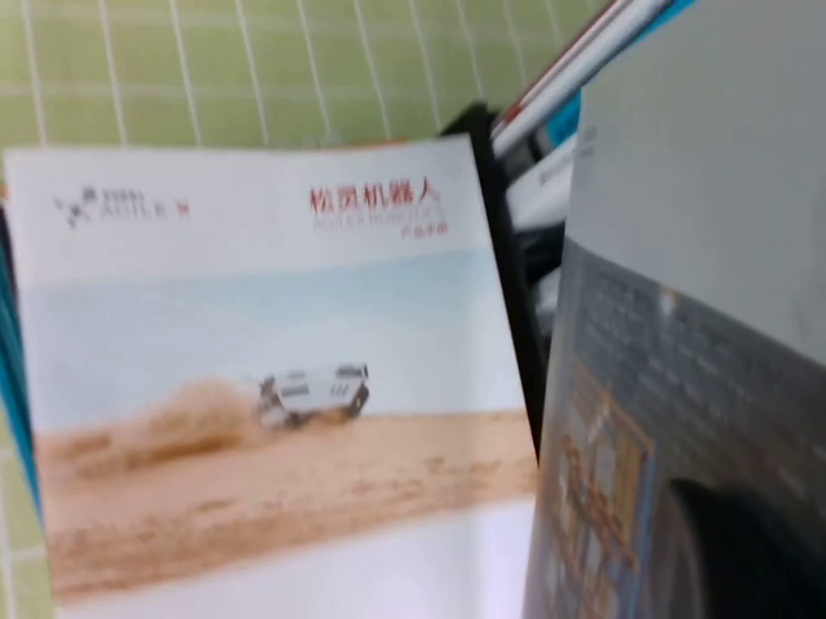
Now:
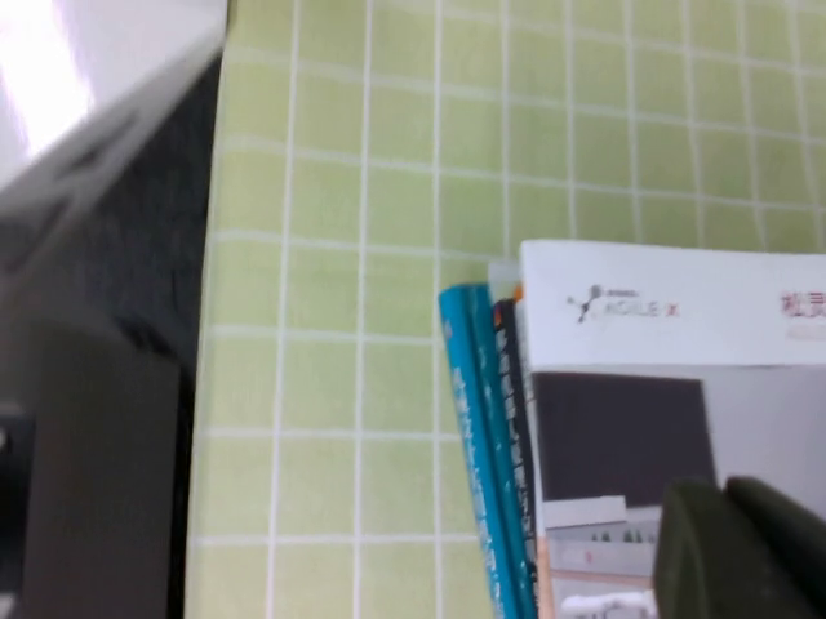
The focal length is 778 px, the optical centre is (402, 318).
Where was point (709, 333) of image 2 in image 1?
[224, 227]
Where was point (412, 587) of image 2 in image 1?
out of view
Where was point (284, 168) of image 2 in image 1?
out of view
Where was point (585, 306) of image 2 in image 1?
[77, 210]
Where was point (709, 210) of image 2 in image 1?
[271, 105]
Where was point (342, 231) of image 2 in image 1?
out of view
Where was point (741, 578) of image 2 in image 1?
on the gripper
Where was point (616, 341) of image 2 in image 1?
[116, 247]
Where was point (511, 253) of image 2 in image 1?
hidden
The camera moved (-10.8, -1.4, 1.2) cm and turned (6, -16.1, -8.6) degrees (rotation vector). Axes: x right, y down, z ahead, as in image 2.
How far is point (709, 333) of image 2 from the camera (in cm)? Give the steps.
Same point in image 1: (224, 227)
Lens distortion: small
Corrected for the turn = (224, 227) rotated by (-6, 16.1, 8.6) degrees = (455, 302)
Disparity in x = 455 - 709 = -254 px
Pixels from centre = 455 - 402 = 53 px
Depth = (focal length * move right - pixels from centre * move ahead) / disparity = (778 * (-10.8) - 53 * 1.2) / (-254) = (-8402.4 - 63.6) / (-254) = -8466 / (-254) = 33.3 cm
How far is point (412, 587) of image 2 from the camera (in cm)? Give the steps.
Same point in image 1: out of view, so can't triangulate
Depth: about 37.2 cm
